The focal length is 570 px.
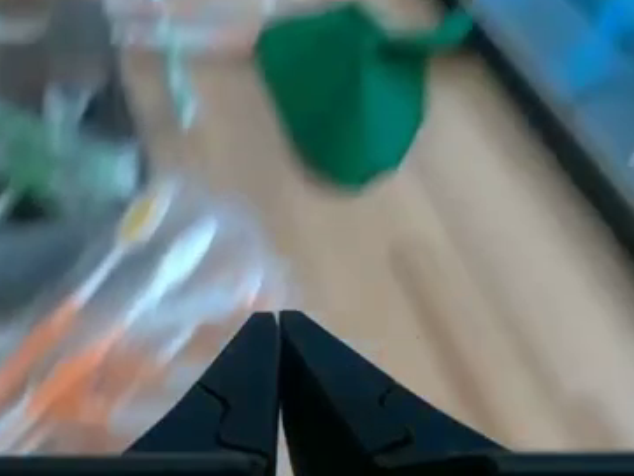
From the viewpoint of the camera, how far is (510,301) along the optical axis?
35.9 cm

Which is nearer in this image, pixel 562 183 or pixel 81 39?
pixel 81 39

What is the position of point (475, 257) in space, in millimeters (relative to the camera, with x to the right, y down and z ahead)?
(96, 12, 375)

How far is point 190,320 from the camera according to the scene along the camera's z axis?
0.763ft

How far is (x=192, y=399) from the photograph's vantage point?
0.068 metres

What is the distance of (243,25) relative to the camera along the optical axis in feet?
1.585

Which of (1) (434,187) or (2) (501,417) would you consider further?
(1) (434,187)

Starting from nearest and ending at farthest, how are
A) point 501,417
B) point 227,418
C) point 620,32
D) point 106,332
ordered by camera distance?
point 227,418, point 106,332, point 501,417, point 620,32

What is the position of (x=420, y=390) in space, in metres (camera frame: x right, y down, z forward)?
(0.054, 0.083, 0.320)

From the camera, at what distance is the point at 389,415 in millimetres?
67

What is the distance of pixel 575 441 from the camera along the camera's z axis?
1.036 feet

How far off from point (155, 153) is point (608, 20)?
7.139 ft

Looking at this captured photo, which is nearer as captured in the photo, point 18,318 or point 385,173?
point 18,318

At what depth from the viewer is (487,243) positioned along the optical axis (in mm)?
382

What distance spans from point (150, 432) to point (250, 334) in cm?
3.3

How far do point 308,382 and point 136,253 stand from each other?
0.184 meters

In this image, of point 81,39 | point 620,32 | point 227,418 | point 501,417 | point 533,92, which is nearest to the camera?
point 227,418

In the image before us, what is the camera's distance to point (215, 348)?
233mm

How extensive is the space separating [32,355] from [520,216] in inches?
12.24

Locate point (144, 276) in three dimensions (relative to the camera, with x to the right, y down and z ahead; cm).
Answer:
(-7.5, 1.7, 23.9)

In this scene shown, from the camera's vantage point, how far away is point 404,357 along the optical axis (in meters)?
0.329

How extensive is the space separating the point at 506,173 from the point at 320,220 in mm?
140

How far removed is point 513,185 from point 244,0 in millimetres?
280
